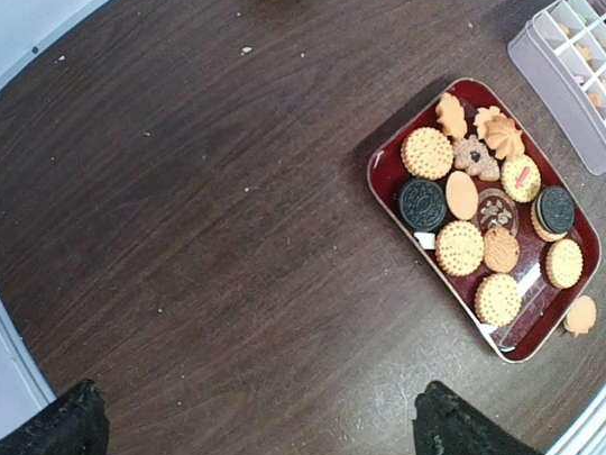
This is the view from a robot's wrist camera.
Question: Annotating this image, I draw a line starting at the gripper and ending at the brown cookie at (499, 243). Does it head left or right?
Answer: Right

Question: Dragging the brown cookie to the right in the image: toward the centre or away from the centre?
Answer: Away from the centre

